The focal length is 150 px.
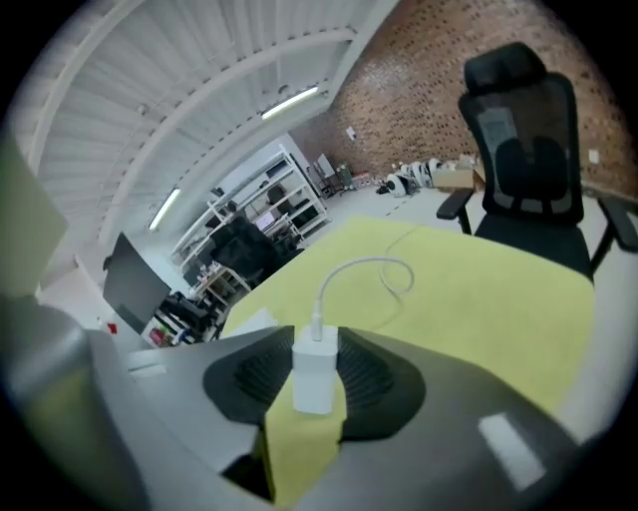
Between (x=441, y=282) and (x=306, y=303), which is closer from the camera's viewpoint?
(x=441, y=282)

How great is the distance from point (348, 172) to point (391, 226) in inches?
182.26

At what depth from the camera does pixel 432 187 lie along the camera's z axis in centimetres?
178.3

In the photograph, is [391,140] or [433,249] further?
[391,140]

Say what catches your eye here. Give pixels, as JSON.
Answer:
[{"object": "charger", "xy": [314, 371]}]

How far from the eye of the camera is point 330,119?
3.22 metres

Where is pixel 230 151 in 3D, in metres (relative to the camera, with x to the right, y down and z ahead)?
(-1.976, -2.344, 2.767)

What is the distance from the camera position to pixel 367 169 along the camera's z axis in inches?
136.68

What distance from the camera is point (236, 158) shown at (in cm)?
288.7

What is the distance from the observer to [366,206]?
9.180 feet

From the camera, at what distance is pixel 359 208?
9.630 ft

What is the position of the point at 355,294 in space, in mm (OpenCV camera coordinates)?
(64, 70, 245)

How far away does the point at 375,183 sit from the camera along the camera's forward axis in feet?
11.25

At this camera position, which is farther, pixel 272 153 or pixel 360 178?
pixel 272 153

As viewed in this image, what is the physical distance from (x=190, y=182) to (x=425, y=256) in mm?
4241

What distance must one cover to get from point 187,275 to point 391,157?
5.04 meters

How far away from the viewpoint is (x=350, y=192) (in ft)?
14.92

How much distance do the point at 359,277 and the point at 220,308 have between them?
374.1 centimetres
